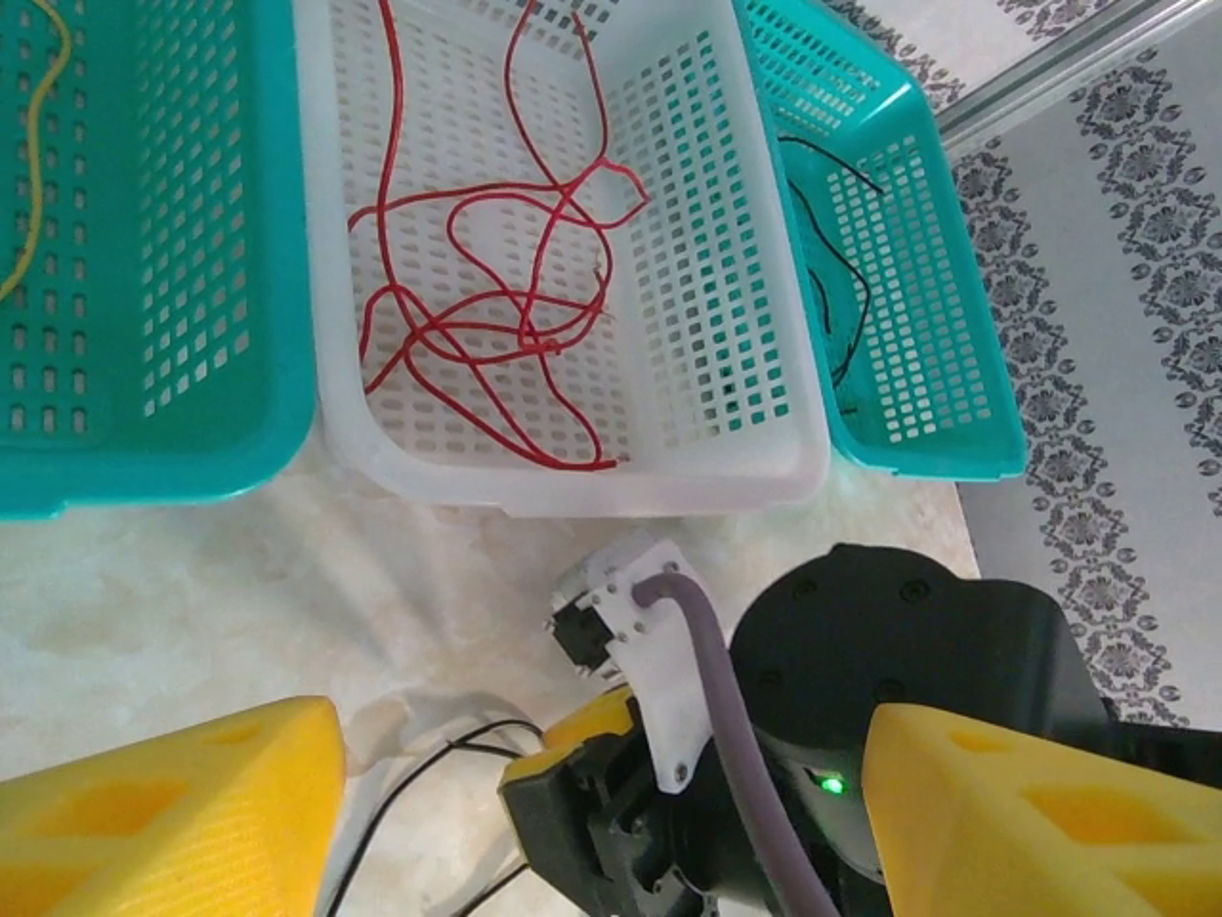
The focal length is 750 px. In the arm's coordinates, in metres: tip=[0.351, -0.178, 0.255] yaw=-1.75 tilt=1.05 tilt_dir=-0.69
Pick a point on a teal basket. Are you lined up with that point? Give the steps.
Teal basket: at (159, 348)
Where the gripper would land if it went straight down: (166, 761)
Error right in the picture ≈ -0.038 m
Error up in the picture ≈ 0.137 m
Picture right, in the arm's axes = (cos(yaw), sin(yaw)) = (cos(-1.75), sin(-1.75)) = (-0.178, -0.984)
Picture up, in the arm's axes = (-sin(yaw), cos(yaw)) = (0.984, -0.178)
Move = error right × picture right + error up × picture up = -0.038 × (-0.178, -0.984) + 0.137 × (0.984, -0.178) = (0.142, 0.013) m
Goal = tip + move = (0.351, -0.178) + (0.142, 0.013) = (0.493, -0.165) m
Distance to move = √(0.142² + 0.013²) = 0.143 m
Lined up (within 0.02 m)? 0.143 ≥ 0.02, so no
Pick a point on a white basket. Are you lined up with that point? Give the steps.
White basket: at (697, 381)
Where the gripper would land if it went straight down: (166, 761)
Error right in the picture ≈ 0.222 m
Error up in the picture ≈ 0.209 m
Picture right, in the arm's axes = (cos(yaw), sin(yaw)) = (cos(-1.75), sin(-1.75)) = (-0.178, -0.984)
Picture up, in the arm's axes = (-sin(yaw), cos(yaw)) = (0.984, -0.178)
Move = error right × picture right + error up × picture up = 0.222 × (-0.178, -0.984) + 0.209 × (0.984, -0.178) = (0.166, -0.256) m
Goal = tip + move = (0.351, -0.178) + (0.166, -0.256) = (0.517, -0.434) m
Distance to move = √(0.166² + (-0.256)²) = 0.305 m
Lined up (within 0.02 m)? 0.305 ≥ 0.02, so no
